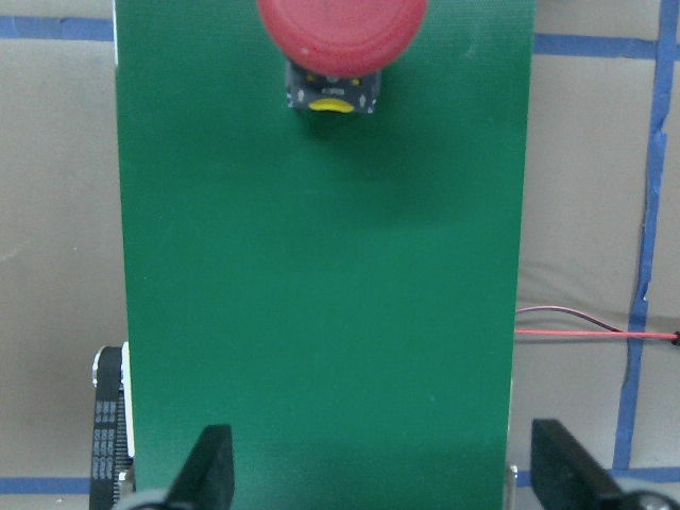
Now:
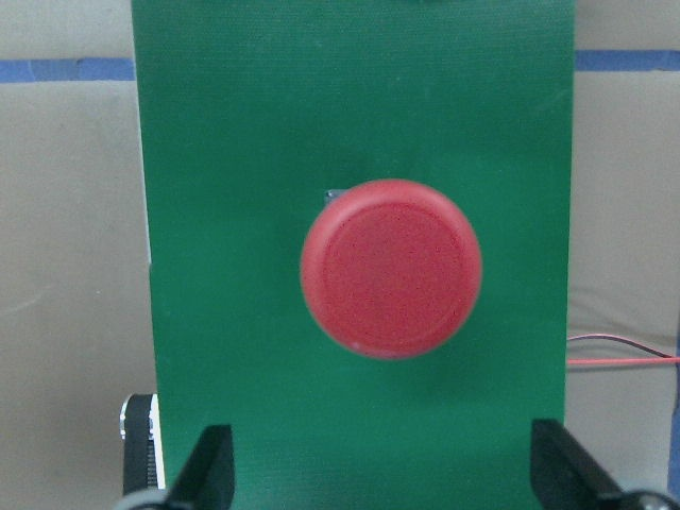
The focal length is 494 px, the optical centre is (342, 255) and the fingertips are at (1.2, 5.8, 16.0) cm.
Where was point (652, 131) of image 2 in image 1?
[614, 114]
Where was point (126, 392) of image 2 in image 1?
[99, 345]
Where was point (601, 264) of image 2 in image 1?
[559, 240]
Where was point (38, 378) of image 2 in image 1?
[15, 330]
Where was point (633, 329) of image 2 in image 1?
[587, 304]
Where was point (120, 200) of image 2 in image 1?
[99, 158]
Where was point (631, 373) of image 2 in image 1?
[584, 346]
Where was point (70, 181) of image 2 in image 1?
[51, 137]
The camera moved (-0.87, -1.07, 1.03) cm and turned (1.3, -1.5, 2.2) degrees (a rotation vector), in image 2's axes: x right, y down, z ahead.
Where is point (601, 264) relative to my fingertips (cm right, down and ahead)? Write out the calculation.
In image 1: (559, 240)
Lens distortion: small
With the camera's turn undone = (559, 240) rotated by (-1.3, 1.5, -2.2) degrees = (574, 242)
Disparity in x = 574 - 601 = -27 px
Pixels from centre = 574 - 342 = 232 px
Depth = (focal length * move right - pixels from centre * move ahead) / disparity = (494 * (-0.87) - 232 * 1.03) / (-27) = (-429.78 - 238.96) / (-27) = -668.74 / (-27) = 24.8 cm
Right of the camera = (x - centre x) * depth / focal length = (601 - 342) * 24.8 / 494 = 13.0 cm
Down from the camera = (y - centre y) * depth / focal length = (264 - 255) * 24.8 / 494 = 0.5 cm
Offset = (right, down, depth) - fingertips = (13.0, 0.5, 24.8) - (1.2, 5.8, 16.0) = (11.8, -5.3, 8.8) cm
Is that point where the fingertips would close? no
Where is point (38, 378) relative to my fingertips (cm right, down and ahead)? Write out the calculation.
In image 1: (15, 330)
Lens distortion: small
With the camera's turn undone = (15, 330) rotated by (-1.3, 1.5, -2.2) degrees = (35, 352)
Disparity in y = 352 - 378 = -26 px
Pixels from centre = 352 - 255 = 97 px
Depth = (focal length * move down - pixels from centre * move ahead) / disparity = (494 * (-1.07) - 97 * 1.03) / (-26) = (-528.58 - 99.91) / (-26) = -628.49 / (-26) = 24.2 cm
Right of the camera = (x - centre x) * depth / focal length = (38 - 342) * 24.2 / 494 = -14.9 cm
Down from the camera = (y - centre y) * depth / focal length = (378 - 255) * 24.2 / 494 = 6.0 cm
Offset = (right, down, depth) - fingertips = (-14.9, 6.0, 24.2) - (1.2, 5.8, 16.0) = (-16.1, 0.2, 8.2) cm
Is that point where the fingertips would close? no
